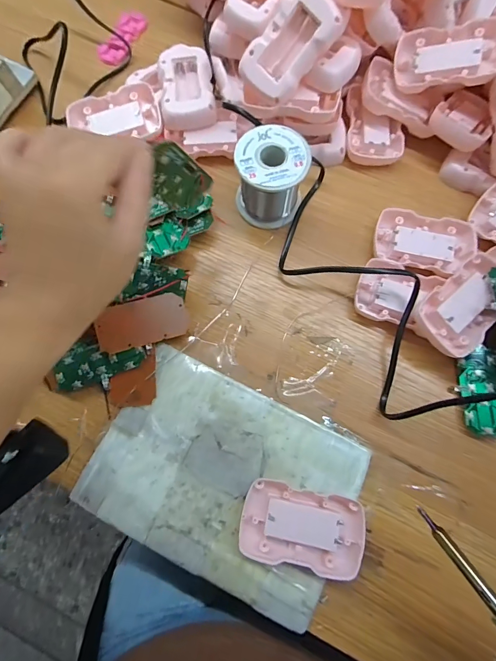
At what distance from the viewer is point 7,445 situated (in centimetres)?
22.3

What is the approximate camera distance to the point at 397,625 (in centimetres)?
27.6

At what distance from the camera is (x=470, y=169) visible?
34.3 cm

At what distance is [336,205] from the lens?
35.8 cm

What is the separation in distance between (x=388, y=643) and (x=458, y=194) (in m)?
0.385

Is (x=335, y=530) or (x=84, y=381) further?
(x=84, y=381)

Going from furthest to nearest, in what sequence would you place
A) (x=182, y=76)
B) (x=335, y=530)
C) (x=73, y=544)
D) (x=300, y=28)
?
(x=73, y=544), (x=182, y=76), (x=300, y=28), (x=335, y=530)

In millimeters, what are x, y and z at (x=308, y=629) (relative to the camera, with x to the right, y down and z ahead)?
(44, 217, 271)

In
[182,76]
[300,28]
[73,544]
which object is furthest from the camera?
[73,544]

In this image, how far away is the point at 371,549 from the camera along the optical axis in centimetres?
28.6

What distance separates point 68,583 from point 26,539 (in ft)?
0.528

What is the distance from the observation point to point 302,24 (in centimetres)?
29.7

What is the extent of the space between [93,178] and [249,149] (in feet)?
0.527

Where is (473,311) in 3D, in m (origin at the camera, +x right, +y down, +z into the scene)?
(0.184, -0.015, 0.298)

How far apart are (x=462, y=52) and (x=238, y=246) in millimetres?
261

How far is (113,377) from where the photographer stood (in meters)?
0.306

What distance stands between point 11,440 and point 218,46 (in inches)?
16.00

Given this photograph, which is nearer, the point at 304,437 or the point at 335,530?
the point at 335,530

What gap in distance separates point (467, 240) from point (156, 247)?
11.03 inches

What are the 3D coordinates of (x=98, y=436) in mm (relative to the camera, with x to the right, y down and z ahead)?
(-122, 86, 299)

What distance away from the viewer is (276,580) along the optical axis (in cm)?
27.5

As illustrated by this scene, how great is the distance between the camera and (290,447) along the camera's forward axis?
298 millimetres

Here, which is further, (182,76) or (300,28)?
(182,76)
